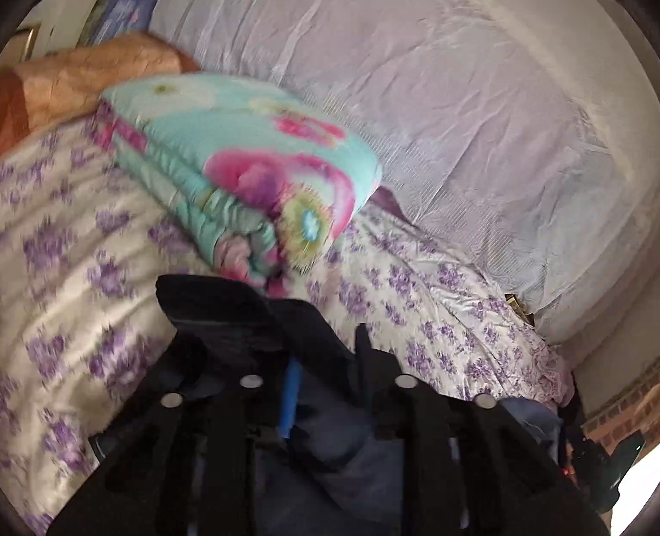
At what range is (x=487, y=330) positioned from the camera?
21.14 inches

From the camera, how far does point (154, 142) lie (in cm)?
24.1

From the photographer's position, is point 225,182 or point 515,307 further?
point 515,307

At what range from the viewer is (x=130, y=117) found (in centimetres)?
23.2

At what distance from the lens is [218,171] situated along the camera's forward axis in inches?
9.51

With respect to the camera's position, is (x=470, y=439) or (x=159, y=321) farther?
(x=159, y=321)

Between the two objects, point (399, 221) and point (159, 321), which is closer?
point (159, 321)

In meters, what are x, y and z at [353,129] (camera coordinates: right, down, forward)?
(0.054, -0.319, 0.544)

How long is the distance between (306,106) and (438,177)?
341mm

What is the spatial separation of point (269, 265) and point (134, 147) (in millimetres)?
248

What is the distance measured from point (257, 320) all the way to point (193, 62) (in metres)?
0.74

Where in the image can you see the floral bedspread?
(53, 244)

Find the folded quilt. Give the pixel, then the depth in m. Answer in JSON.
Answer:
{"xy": [245, 159], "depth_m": 0.251}

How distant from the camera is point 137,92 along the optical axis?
0.784 feet

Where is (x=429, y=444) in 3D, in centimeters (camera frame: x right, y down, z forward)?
(2.5, 4.4, 5.1)

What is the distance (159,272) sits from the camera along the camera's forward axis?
228 mm

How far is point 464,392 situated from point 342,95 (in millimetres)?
692

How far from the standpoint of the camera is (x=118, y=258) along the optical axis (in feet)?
0.67

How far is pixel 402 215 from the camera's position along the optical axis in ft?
2.07
